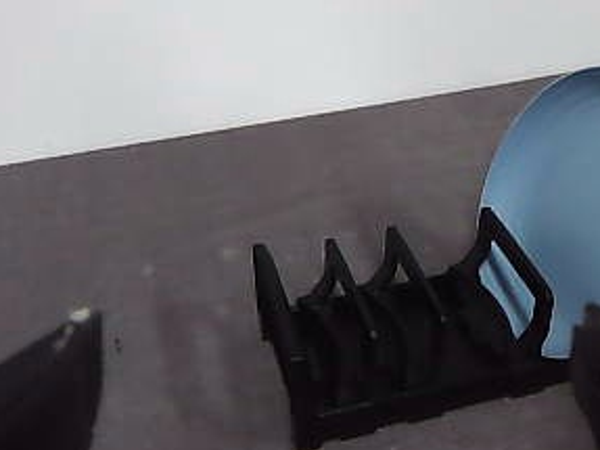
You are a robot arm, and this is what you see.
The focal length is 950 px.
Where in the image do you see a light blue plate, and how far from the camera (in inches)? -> [590, 206], 25.3 inches
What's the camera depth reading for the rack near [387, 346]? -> 25.7 inches.
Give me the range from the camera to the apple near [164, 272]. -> Not visible.
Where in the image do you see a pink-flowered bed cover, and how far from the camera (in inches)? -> Not in view.
